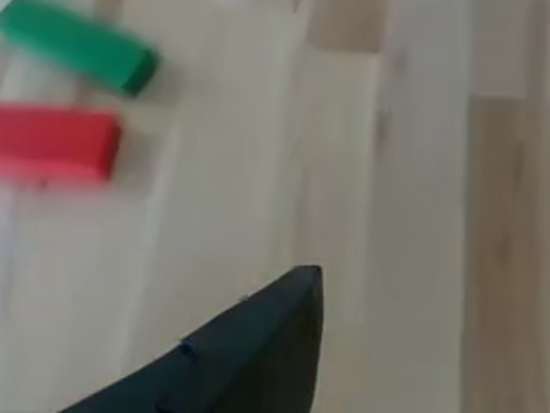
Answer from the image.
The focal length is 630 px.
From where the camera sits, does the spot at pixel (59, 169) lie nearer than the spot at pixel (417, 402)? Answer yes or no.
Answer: no
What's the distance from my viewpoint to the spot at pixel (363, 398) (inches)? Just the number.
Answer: 9.9
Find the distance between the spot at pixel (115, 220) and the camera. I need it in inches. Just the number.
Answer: 11.6
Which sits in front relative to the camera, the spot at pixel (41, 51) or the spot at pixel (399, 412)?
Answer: spot at pixel (399, 412)
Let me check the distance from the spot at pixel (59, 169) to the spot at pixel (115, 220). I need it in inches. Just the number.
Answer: 1.3
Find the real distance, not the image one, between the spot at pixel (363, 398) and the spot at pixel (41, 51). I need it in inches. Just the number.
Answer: 8.7
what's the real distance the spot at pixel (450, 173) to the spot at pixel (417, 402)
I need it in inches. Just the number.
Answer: 4.1
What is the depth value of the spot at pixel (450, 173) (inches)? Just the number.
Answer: 11.1
